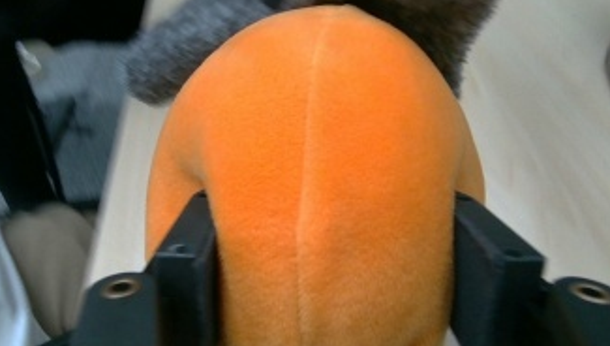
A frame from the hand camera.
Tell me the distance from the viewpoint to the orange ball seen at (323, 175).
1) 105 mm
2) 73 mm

2) 73 mm

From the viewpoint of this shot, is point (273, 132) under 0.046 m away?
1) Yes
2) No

2) No

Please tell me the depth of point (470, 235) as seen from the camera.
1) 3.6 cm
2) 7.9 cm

2) 7.9 cm

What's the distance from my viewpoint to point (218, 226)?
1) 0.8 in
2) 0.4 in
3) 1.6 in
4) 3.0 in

4) 3.0 in

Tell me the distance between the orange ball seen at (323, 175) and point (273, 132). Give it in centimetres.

1.3 cm.

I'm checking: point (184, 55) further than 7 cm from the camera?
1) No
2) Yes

2) Yes

